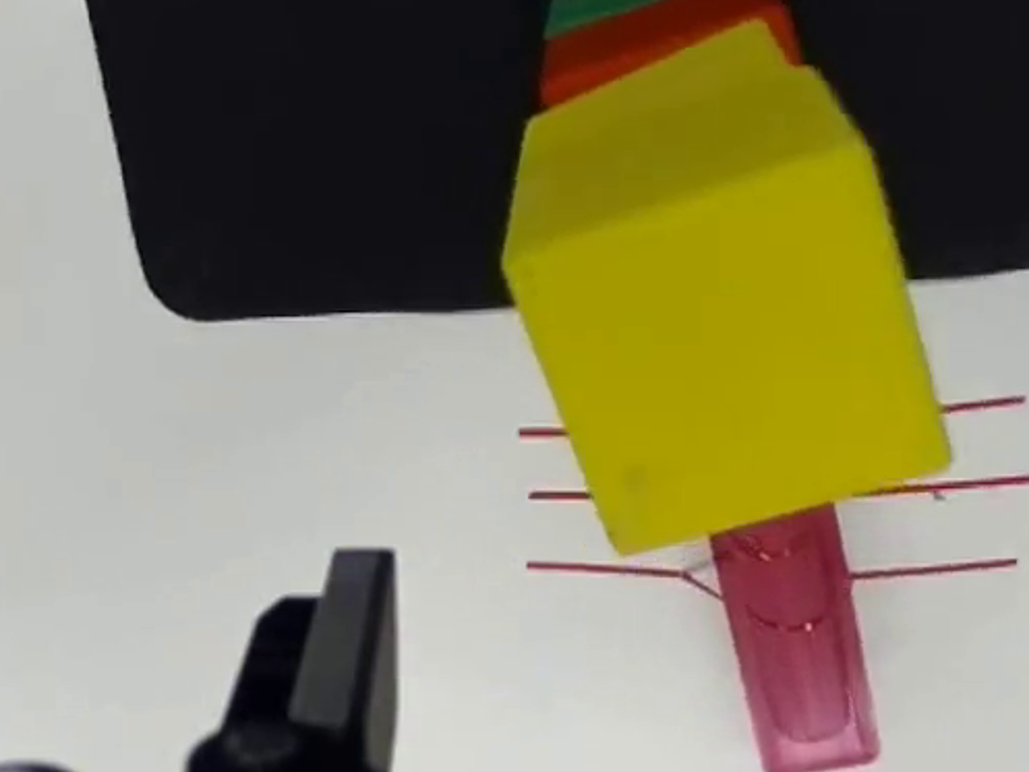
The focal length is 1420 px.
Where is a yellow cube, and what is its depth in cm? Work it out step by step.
Position in the image: (698, 249)
Opposite edges: (530, 339), (893, 232)
Apparent size = √((893 − 530)² + (339 − 232)²) = 378 px
Real size ≈ 4.9 cm
Distance from the camera = focal length × real size ÷ apparent size = 1420 × 4.9 ÷ 378 = 18.4 cm
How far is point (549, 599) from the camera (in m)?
0.51
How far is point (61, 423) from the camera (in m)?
0.49
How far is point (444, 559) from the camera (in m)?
0.50
